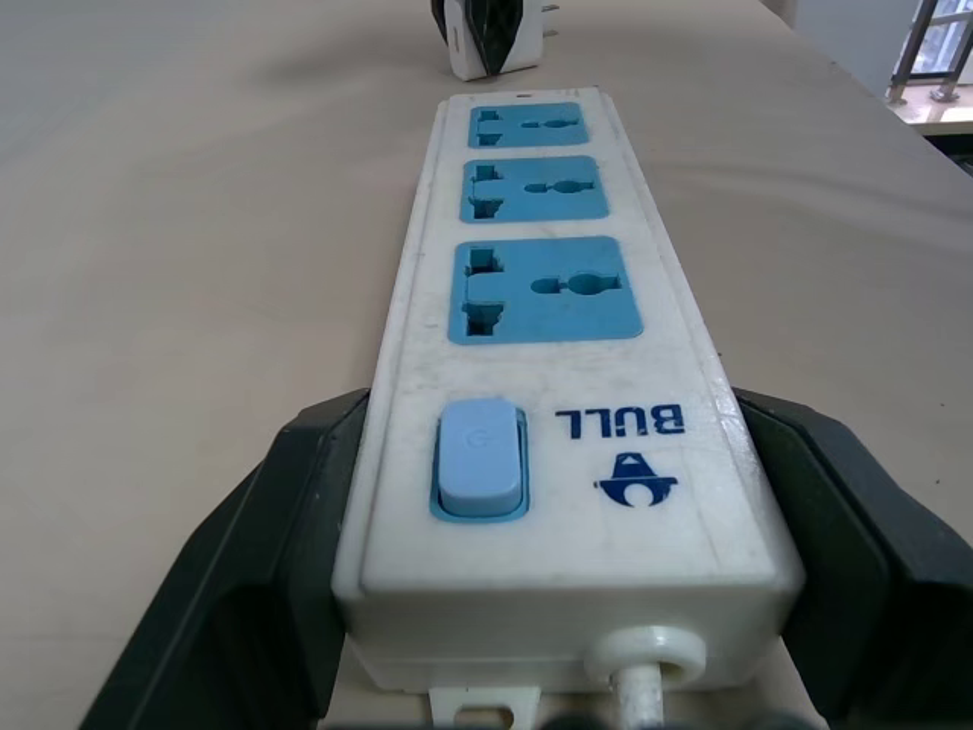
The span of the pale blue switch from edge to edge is 0.4 inches.
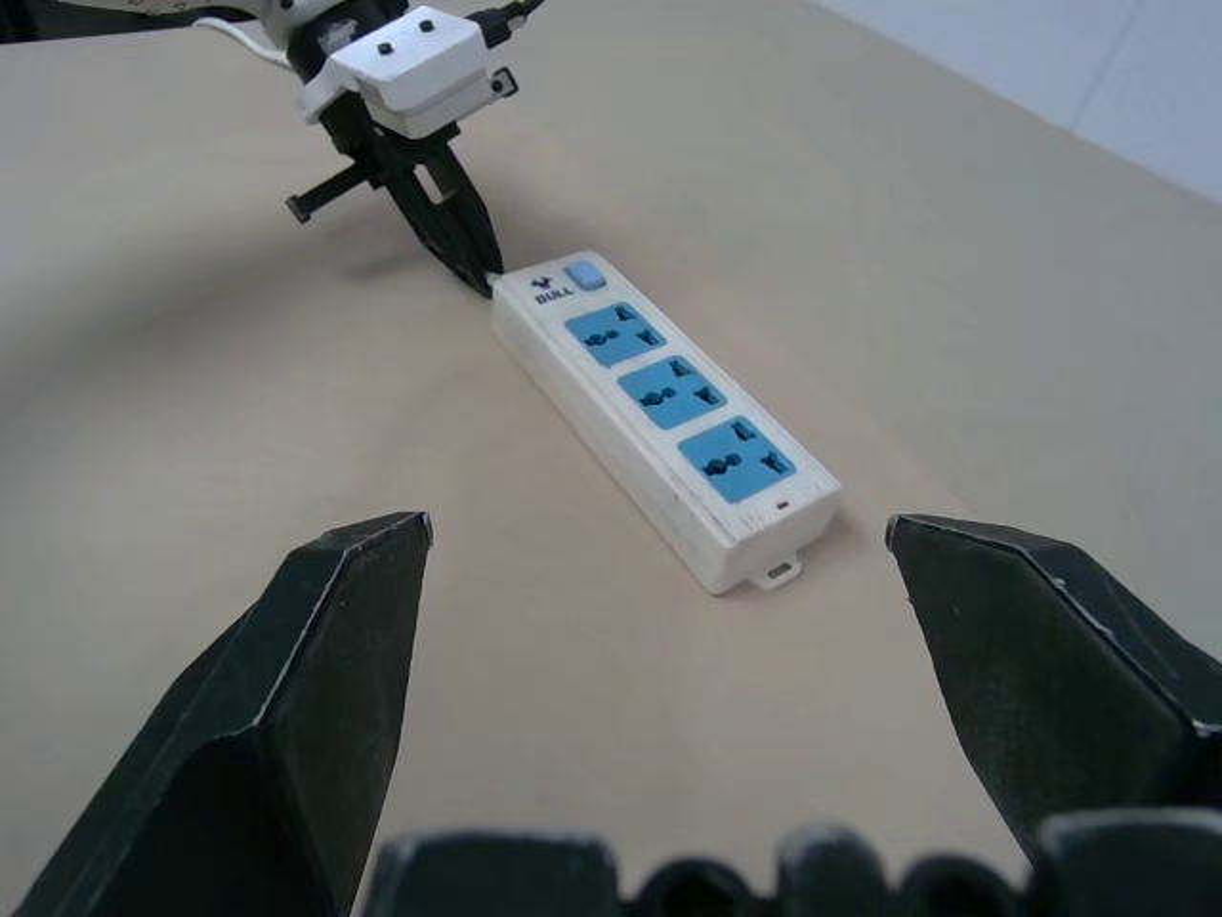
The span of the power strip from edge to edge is 2.5 inches.
